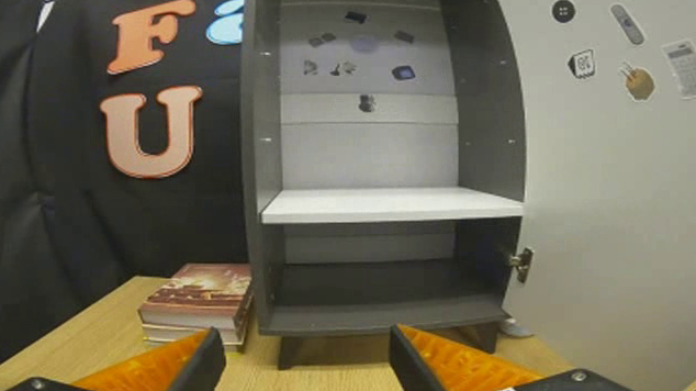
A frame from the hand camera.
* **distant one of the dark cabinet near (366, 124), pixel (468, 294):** The dark cabinet near (366, 124)
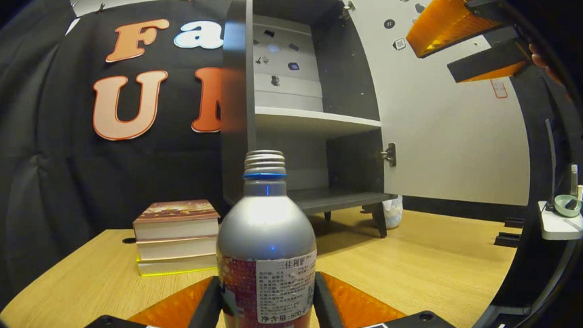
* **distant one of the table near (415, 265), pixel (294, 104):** Pixel (294, 104)
